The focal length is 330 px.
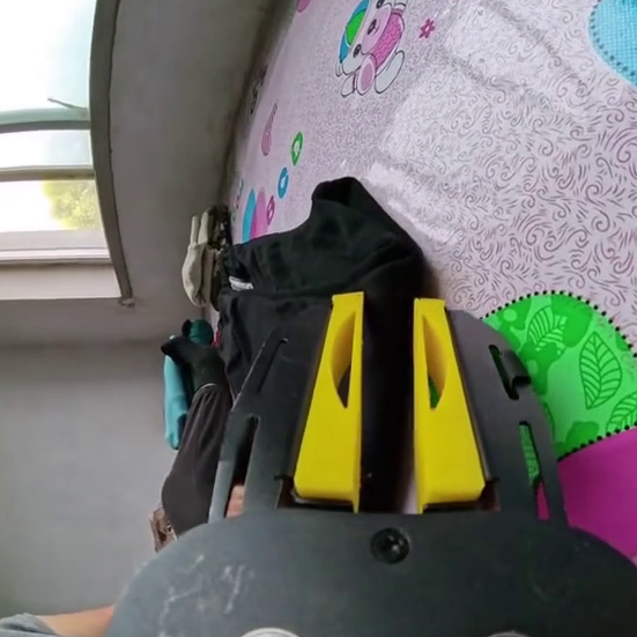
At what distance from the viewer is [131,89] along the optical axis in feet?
2.57

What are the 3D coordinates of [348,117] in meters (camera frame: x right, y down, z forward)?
(0.022, -0.195, 0.282)

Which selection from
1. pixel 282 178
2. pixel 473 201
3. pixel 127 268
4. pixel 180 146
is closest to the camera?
pixel 473 201

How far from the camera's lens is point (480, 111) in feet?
0.47

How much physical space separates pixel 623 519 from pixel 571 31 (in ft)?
0.73

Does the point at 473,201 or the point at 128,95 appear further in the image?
the point at 128,95

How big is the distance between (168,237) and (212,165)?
443mm

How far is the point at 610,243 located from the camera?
0.292 ft

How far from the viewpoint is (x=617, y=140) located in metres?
0.08

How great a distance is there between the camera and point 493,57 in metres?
0.13

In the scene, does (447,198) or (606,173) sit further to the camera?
(447,198)

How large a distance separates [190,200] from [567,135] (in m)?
1.40

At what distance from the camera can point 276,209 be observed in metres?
0.51

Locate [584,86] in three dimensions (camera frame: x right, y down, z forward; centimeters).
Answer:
(10.9, -10.0, 8.5)

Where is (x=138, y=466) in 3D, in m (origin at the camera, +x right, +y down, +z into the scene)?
(-1.216, 0.960, 1.903)

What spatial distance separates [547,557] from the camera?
37mm

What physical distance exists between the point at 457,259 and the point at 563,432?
10.7 centimetres

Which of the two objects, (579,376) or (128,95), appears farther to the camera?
(128,95)

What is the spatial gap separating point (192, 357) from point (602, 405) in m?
1.09

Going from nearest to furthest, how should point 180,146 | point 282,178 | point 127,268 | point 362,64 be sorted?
point 362,64
point 282,178
point 180,146
point 127,268

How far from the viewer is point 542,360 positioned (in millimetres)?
123

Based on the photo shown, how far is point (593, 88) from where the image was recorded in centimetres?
8.1

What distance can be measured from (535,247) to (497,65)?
0.350 ft
